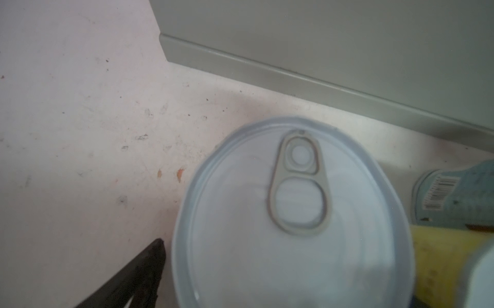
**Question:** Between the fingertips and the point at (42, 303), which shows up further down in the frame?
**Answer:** In the frame, the point at (42, 303) appears further down.

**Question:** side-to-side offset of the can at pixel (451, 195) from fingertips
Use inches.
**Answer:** Roughly 5.3in right.

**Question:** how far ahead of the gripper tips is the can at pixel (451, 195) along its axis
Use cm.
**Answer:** About 2.6cm.

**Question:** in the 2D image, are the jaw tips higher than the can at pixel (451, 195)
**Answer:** No.

